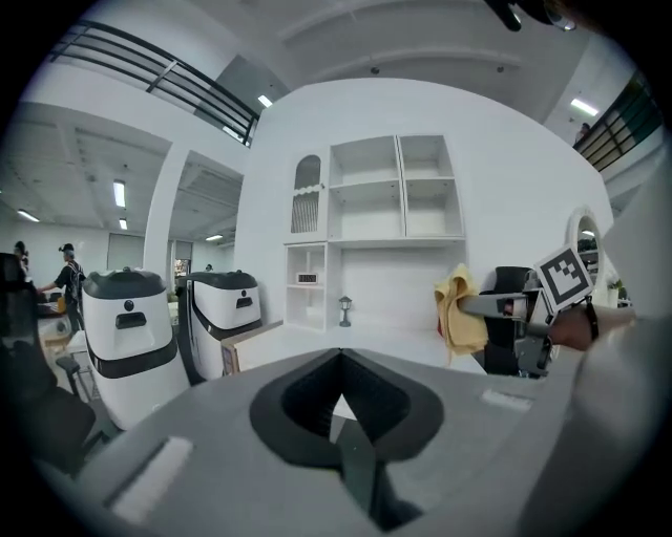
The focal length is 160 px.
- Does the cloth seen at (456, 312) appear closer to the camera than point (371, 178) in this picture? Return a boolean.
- true
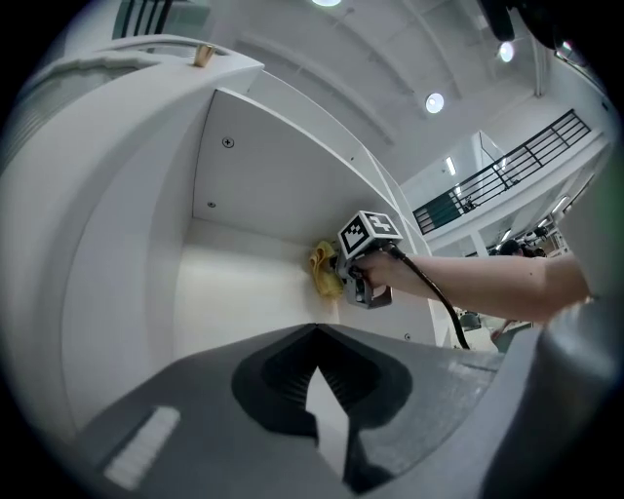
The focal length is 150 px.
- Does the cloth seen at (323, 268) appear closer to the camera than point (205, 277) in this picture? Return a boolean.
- false
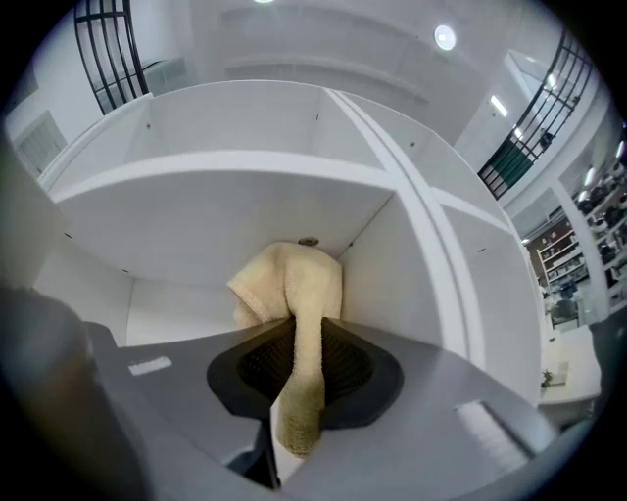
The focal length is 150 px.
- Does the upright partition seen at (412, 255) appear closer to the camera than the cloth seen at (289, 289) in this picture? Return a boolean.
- true
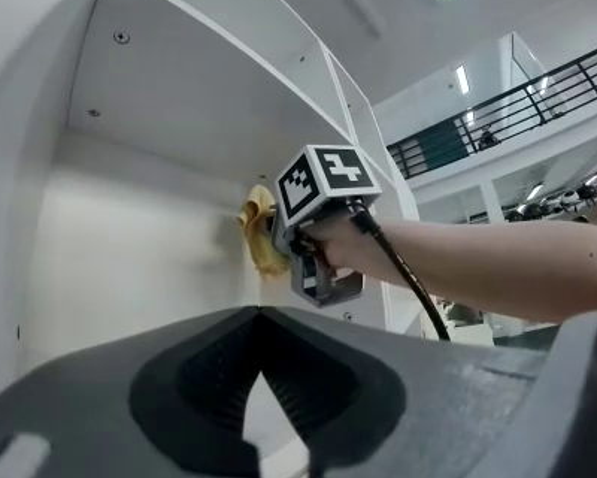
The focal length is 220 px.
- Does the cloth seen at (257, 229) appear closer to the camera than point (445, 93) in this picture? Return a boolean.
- true
